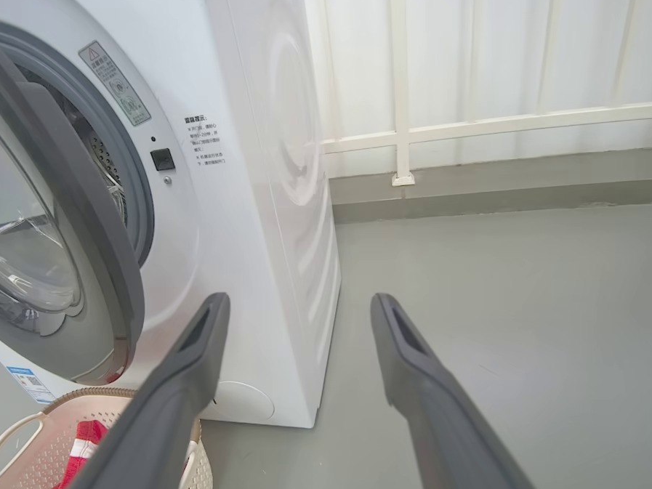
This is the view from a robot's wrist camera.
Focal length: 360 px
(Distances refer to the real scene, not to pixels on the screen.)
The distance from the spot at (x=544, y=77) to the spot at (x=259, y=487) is 131.5 centimetres.
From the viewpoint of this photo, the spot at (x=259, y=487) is 50.0 centimetres away.
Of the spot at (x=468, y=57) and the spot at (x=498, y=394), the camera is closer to the spot at (x=498, y=394).
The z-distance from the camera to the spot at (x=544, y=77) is 115.8 centimetres.
